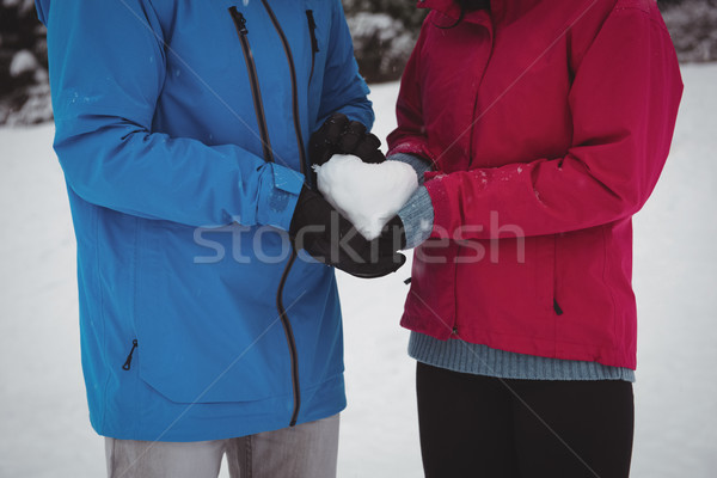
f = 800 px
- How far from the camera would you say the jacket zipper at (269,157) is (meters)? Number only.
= 1.3
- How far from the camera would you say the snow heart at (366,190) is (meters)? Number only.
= 1.3
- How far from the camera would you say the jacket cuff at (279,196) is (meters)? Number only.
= 1.2
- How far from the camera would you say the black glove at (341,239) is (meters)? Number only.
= 1.2
